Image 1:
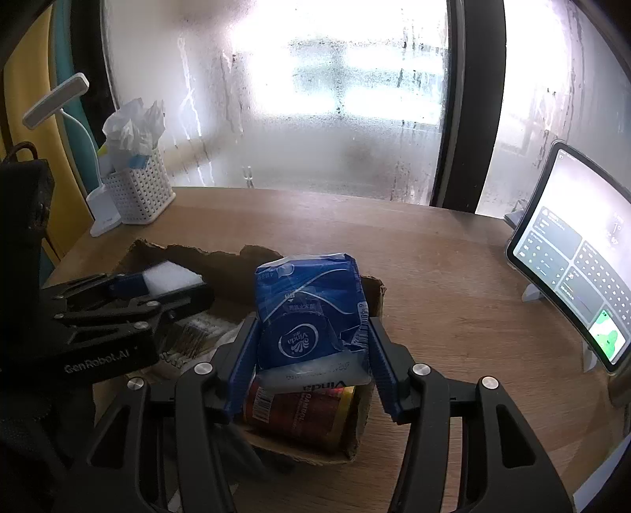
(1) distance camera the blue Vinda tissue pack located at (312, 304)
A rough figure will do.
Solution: 12 cm
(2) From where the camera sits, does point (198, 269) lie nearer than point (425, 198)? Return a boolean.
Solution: true
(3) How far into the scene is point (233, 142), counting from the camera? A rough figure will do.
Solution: 41 cm
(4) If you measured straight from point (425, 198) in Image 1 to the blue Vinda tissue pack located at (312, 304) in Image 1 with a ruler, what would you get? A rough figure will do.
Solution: 38 cm
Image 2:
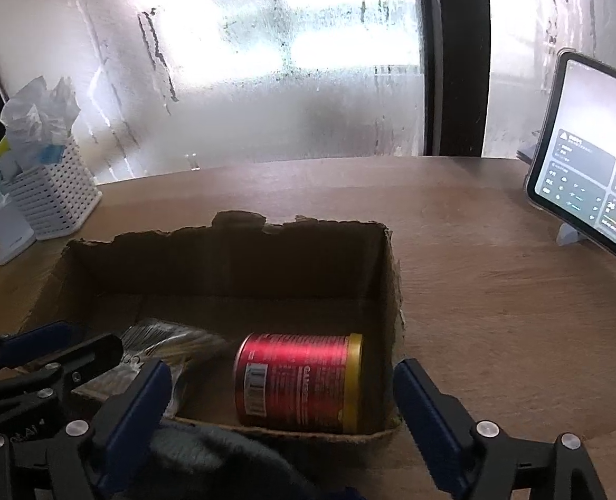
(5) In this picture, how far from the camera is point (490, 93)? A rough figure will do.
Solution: 33 cm
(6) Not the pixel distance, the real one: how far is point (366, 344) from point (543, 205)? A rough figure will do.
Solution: 23 cm
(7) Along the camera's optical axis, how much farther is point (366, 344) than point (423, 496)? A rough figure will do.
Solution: 7 cm
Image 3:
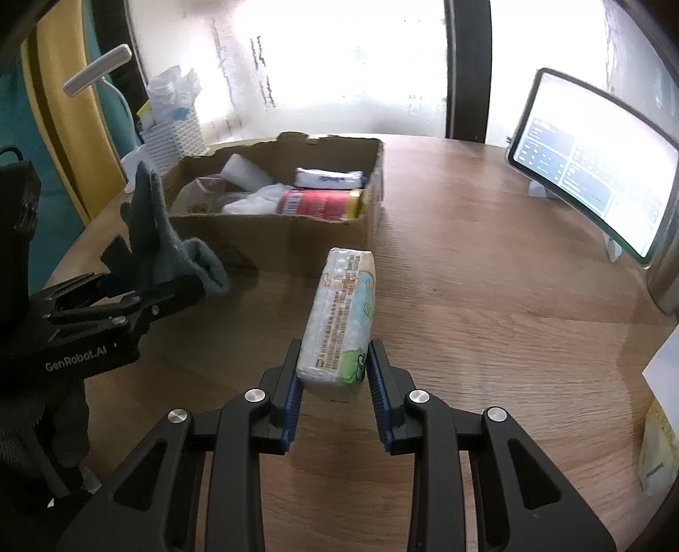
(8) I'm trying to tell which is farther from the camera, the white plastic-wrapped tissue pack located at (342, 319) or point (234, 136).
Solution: point (234, 136)
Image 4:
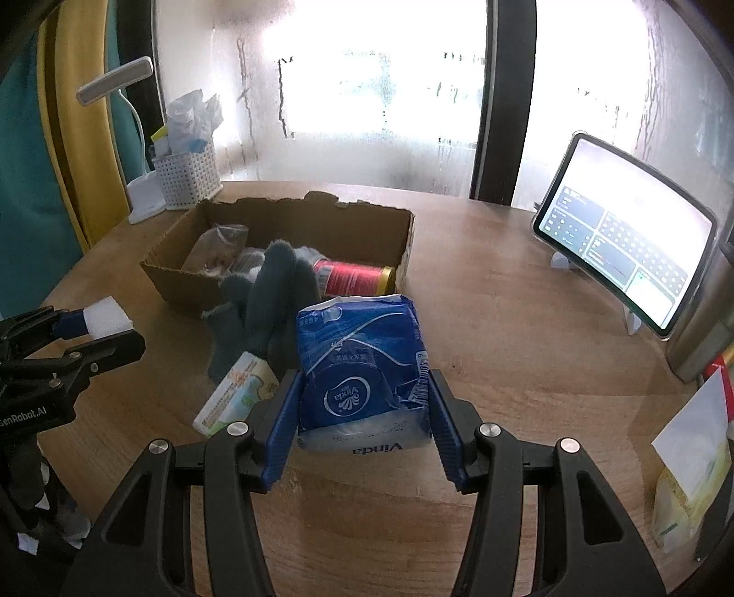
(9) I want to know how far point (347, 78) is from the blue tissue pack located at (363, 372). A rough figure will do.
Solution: 49 cm
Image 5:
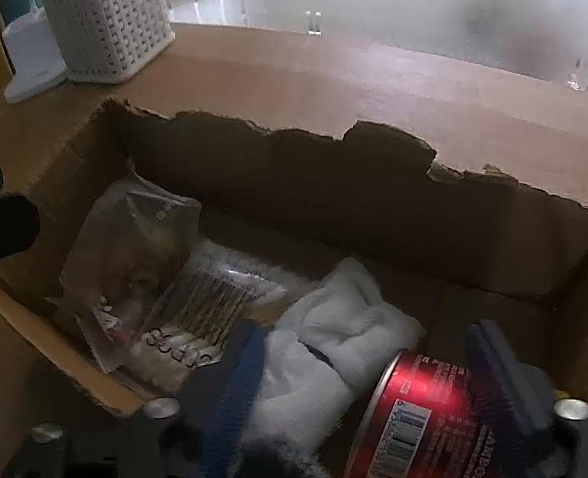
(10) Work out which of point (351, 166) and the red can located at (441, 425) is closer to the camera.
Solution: the red can located at (441, 425)
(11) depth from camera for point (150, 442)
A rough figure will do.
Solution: 7 cm
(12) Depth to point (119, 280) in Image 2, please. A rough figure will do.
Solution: 24 cm
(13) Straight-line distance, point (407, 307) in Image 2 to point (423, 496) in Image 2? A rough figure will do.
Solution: 13 cm
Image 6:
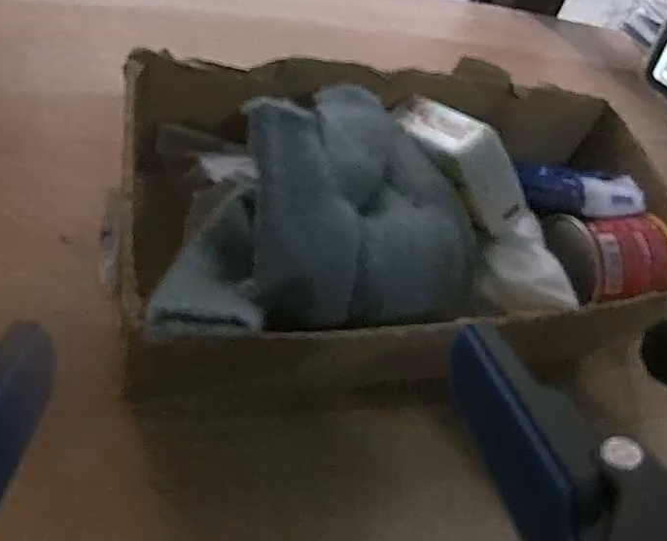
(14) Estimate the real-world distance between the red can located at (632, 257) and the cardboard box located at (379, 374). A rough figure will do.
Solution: 13 cm
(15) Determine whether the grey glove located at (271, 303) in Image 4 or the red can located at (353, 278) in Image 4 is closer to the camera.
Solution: the grey glove
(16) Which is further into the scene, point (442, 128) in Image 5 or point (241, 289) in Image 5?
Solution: point (442, 128) in Image 5
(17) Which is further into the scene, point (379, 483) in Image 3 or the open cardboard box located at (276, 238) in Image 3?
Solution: the open cardboard box located at (276, 238) in Image 3
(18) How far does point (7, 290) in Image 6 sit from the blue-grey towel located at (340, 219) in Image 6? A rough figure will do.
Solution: 13 cm
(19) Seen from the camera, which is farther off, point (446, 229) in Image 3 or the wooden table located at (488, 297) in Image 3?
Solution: point (446, 229) in Image 3
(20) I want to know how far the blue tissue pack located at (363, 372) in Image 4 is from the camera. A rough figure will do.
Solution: 11 cm
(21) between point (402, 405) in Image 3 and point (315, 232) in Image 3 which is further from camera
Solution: point (315, 232) in Image 3
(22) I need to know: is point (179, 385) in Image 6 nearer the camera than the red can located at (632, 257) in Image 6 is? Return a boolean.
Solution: true
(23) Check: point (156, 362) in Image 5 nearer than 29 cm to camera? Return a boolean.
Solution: true
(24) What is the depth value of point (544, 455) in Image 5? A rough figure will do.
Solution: 6 cm
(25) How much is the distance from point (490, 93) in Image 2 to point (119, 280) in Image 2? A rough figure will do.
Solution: 47 cm
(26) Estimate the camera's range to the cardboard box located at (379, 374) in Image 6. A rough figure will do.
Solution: 21 cm
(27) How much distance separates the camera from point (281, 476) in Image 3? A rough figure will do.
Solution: 12 cm
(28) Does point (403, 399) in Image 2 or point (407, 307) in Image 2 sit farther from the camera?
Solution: point (407, 307) in Image 2
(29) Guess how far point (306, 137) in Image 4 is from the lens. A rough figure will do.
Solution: 48 cm
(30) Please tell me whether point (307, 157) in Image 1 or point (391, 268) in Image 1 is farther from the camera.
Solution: point (307, 157) in Image 1
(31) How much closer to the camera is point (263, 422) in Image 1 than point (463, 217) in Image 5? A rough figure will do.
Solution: 3 cm
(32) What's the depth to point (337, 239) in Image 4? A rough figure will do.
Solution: 29 cm
